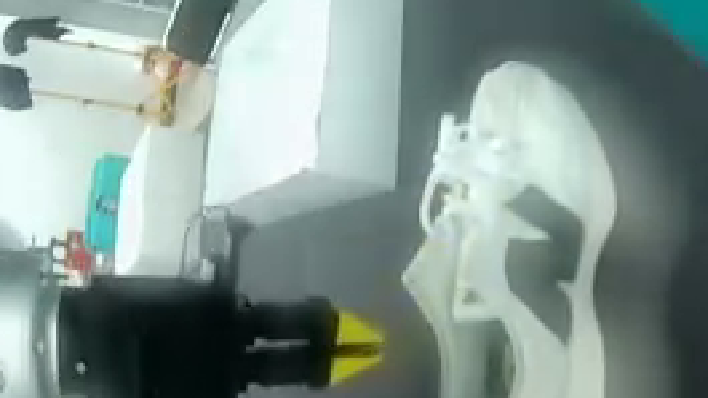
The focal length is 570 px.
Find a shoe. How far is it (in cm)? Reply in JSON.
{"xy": [519, 196], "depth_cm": 37.1}
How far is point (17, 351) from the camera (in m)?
0.216
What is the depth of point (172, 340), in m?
0.268
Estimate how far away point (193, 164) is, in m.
1.221
